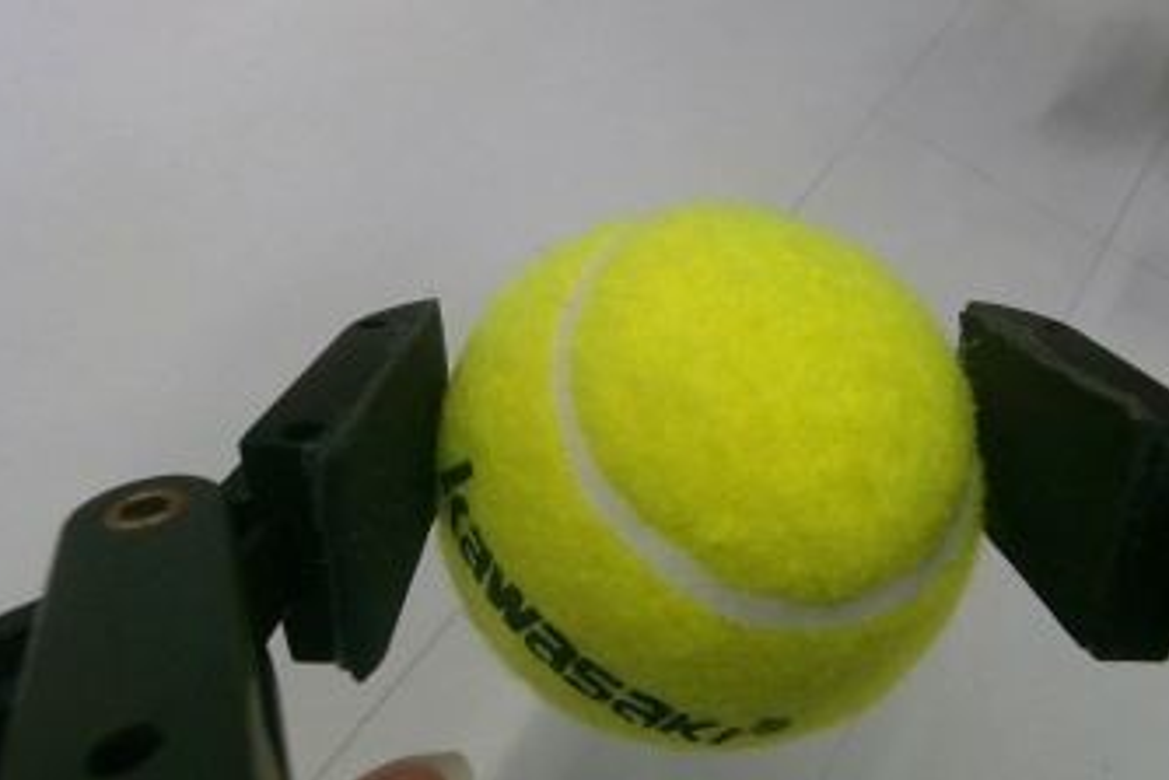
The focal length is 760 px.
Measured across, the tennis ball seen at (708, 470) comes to 6.4 centimetres.
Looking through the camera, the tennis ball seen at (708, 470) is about 7.6 centimetres away.
